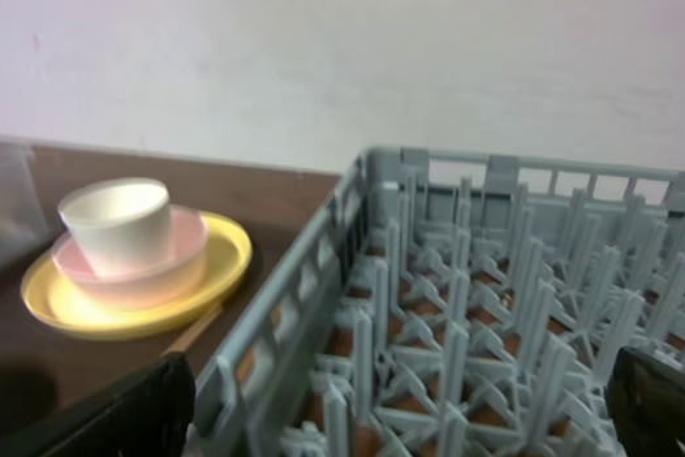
**Question:** How far is the yellow plate near (60,306) from my fingertips? I need it in cm. Just the number.
**Answer:** 38.3

